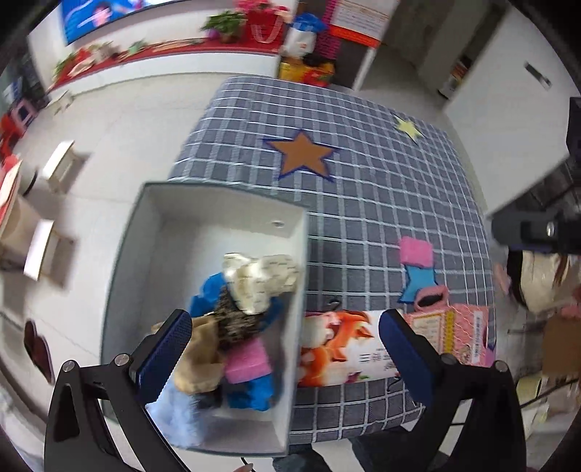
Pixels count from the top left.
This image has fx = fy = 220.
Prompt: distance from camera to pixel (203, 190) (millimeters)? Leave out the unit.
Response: 243

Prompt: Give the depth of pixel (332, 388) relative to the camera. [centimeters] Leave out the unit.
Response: 26.6

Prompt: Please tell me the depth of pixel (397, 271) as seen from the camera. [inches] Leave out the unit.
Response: 13.7

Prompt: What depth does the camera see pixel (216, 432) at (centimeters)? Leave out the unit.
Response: 18.3

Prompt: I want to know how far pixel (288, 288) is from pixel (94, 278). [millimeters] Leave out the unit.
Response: 1001

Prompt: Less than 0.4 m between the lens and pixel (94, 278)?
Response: no

